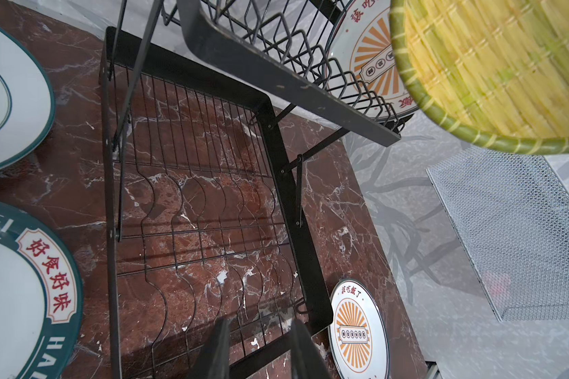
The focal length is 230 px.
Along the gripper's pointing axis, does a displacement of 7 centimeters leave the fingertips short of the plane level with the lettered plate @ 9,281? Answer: yes
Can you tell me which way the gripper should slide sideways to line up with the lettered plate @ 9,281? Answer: left
